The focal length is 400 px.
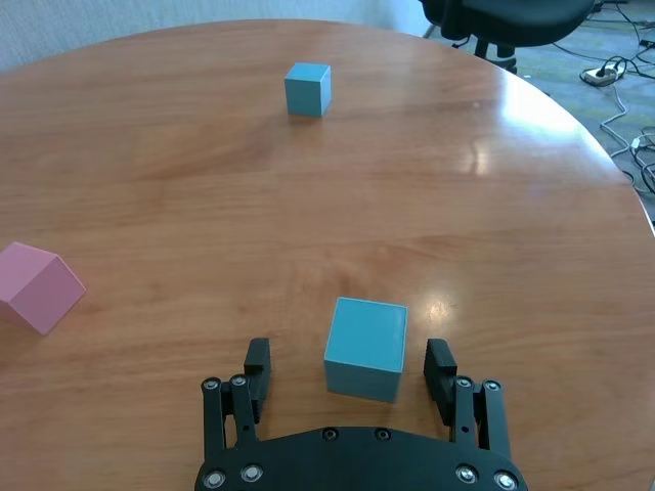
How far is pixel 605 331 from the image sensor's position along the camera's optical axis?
0.190 meters

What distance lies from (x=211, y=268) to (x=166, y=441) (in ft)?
0.304

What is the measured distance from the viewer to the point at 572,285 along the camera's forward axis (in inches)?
8.22

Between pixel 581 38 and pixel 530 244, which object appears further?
pixel 581 38

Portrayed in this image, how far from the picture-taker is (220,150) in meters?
0.304

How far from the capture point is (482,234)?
0.236 meters

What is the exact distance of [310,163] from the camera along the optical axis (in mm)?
289

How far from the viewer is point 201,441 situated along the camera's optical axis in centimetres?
16.4

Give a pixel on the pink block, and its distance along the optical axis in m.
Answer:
(38,285), 0.191 m

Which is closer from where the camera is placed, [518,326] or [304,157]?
[518,326]

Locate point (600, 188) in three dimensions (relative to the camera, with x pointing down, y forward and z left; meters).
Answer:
(-0.040, 0.259, -0.180)

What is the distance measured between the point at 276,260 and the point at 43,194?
0.182m

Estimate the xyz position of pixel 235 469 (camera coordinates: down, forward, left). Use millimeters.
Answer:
(54, 98, 21)

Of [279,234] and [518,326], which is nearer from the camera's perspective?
[518,326]

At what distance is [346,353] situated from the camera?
0.156 m

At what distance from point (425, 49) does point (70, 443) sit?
0.433 m

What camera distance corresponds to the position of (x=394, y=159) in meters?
0.288

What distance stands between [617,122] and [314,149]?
1.862 metres
